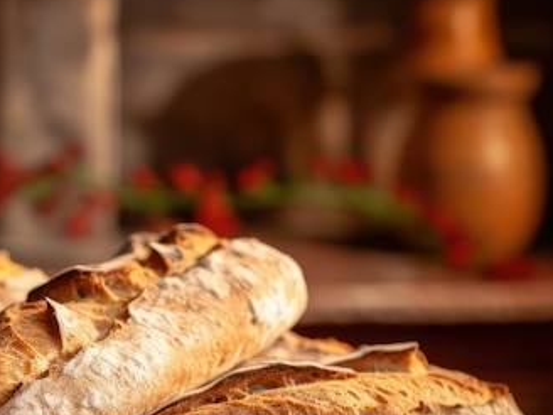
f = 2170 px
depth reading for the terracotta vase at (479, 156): 219 cm
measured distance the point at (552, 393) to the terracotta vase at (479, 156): 33 cm
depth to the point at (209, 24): 247 cm
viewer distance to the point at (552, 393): 196 cm
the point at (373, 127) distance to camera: 250 cm
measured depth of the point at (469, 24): 225 cm
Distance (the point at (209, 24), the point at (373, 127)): 22 cm
